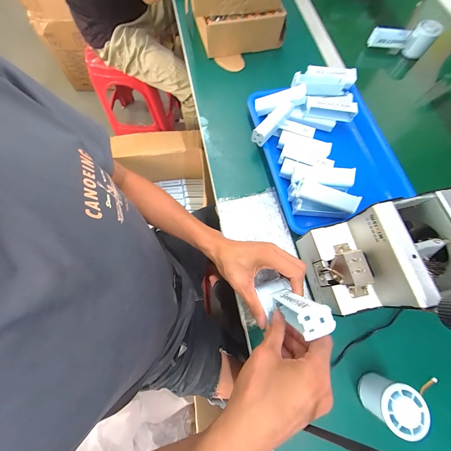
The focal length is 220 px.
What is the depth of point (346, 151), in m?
0.388
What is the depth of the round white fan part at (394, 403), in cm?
29.1
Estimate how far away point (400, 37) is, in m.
0.511
